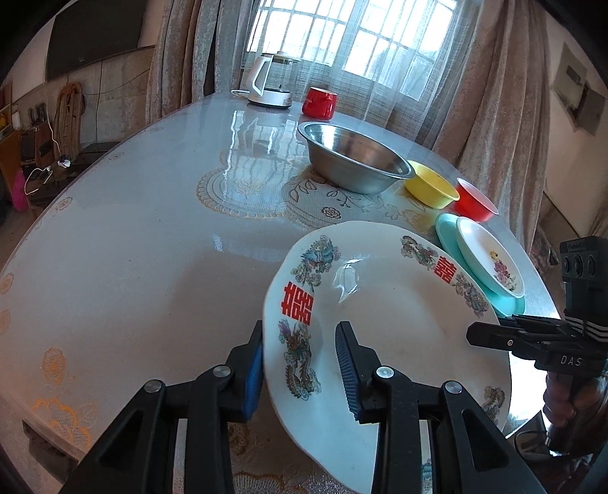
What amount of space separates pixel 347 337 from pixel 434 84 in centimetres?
131.7

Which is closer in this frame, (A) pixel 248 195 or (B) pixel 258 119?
(A) pixel 248 195

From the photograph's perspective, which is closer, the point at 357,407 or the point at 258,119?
the point at 357,407

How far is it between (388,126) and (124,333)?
4.288 feet

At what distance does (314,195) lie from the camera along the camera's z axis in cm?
26.1

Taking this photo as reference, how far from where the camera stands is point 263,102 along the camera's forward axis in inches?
20.56

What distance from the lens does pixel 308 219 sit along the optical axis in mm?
227

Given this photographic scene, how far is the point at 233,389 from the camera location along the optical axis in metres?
0.071

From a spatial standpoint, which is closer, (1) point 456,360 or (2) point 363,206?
(1) point 456,360

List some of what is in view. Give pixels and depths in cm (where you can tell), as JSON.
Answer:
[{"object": "steel bowl", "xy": [352, 157]}, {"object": "round table", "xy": [125, 244], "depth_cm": 15.1}]

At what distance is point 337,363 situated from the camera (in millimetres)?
128

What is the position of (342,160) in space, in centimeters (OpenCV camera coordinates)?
(4.4, -11.6, 23.9)

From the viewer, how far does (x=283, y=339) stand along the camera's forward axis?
10.6 cm

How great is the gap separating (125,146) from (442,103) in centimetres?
128.7

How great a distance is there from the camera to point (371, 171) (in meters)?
0.239

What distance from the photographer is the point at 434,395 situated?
0.218 ft

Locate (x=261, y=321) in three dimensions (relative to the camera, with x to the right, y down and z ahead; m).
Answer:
(-0.021, 0.029, 0.115)

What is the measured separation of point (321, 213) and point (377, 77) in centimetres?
102.4
